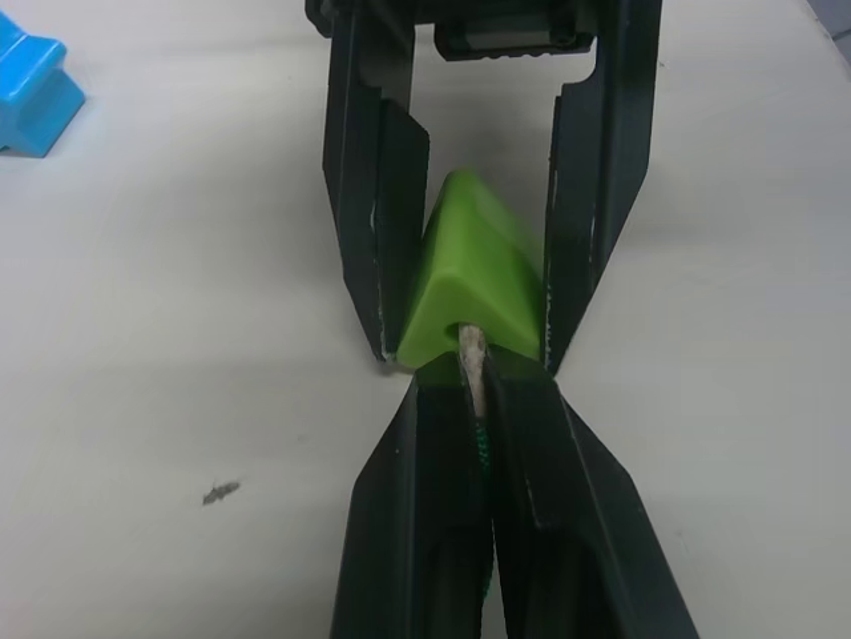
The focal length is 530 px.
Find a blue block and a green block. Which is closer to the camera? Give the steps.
Blue block: at (40, 99), depth ≈ 15.5 cm
Green block: at (480, 272), depth ≈ 9.7 cm
Depths: 9.7 < 15.5
Closer: green block
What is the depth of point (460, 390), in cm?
7.9
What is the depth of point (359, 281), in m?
0.103
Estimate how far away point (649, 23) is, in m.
0.089
